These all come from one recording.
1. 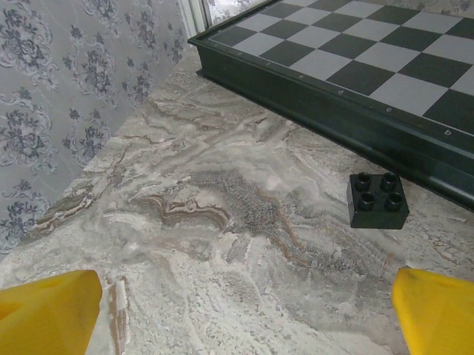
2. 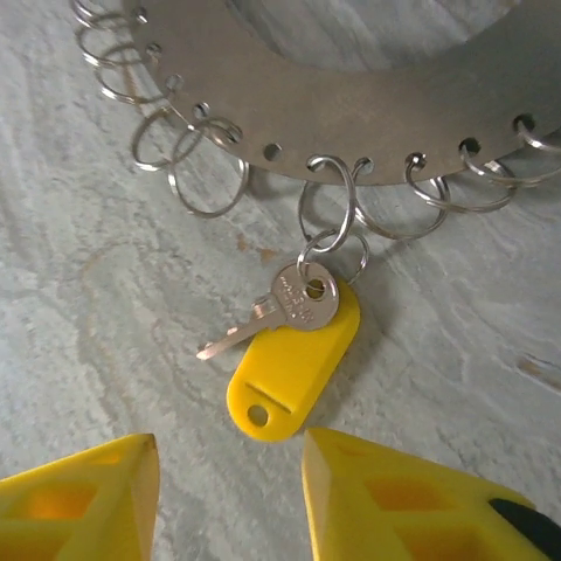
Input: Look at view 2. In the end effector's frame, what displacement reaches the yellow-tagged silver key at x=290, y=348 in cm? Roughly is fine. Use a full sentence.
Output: Move 2 cm to the right, 1 cm up and 3 cm forward.
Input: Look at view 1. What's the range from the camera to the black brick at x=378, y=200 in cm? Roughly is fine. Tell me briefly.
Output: The depth is 18 cm.
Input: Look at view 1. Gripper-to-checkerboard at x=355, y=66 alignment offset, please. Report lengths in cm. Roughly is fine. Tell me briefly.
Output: Jog 9 cm to the right and 5 cm up.
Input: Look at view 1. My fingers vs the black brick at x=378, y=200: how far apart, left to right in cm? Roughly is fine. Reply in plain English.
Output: 8 cm to the right to line up with the black brick at x=378, y=200.
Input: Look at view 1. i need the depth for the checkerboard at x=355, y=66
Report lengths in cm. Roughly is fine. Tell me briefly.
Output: 25 cm, roughly.
